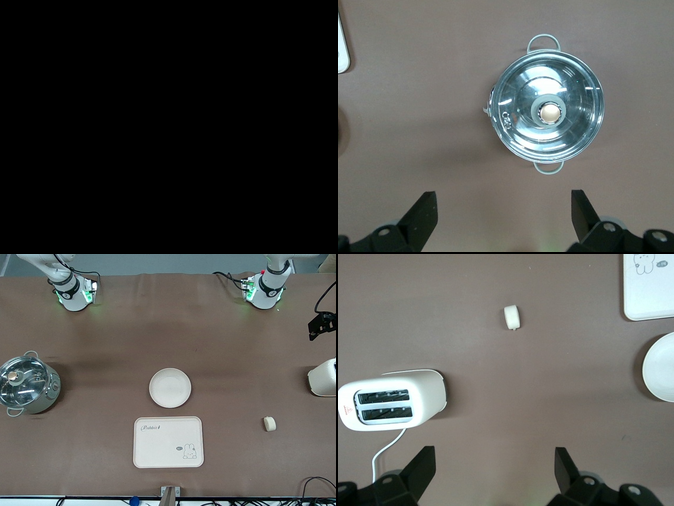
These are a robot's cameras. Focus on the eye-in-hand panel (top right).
- Is the robot's tool lined up with the pot at (547, 112), allowing 1 inch of error? Yes or no?
- no
- How much farther forward along the gripper's axis is the pot at (547, 112) than the fingertips?
- approx. 11.0 inches
